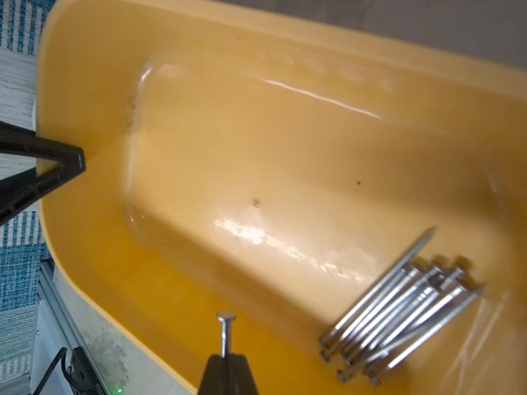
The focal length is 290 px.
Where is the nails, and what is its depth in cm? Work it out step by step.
Position in the image: (399, 311)
Edge pixels: (338, 377), (458, 256)
Size in the image = sqrt((458 - 338)**2 + (377 - 256)**2) = 170 px
Physical size ~ 9.2 cm
Depth = focal length * physical size / size in the image = 290 * 9.2 / 170 = 15.7 cm
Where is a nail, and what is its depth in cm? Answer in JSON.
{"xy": [225, 331], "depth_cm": 9.4}
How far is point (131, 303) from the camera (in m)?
0.191
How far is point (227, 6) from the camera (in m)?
0.091
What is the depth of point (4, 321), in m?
0.592
